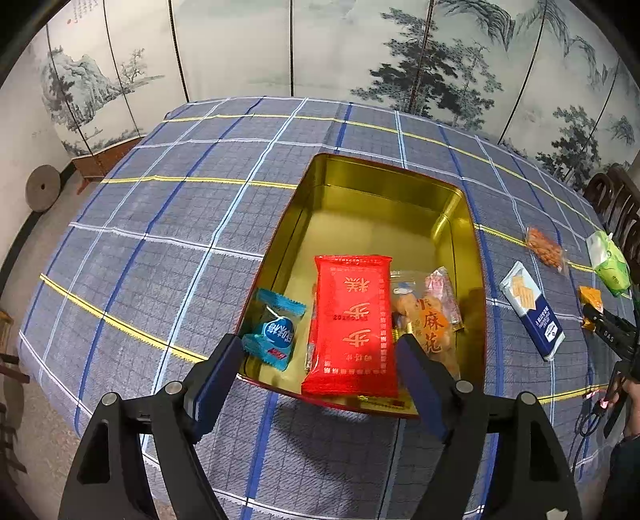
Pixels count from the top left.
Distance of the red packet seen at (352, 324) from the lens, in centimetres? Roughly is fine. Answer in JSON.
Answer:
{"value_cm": 16}
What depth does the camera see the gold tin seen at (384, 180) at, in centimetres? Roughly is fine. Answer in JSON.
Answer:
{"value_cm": 26}
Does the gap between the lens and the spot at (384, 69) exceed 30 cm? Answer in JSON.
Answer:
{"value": true}
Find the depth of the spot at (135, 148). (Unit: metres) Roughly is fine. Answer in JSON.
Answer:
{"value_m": 0.37}
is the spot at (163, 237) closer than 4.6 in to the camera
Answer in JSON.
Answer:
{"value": false}
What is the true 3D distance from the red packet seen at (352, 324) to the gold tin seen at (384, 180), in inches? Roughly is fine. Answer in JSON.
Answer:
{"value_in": 7}
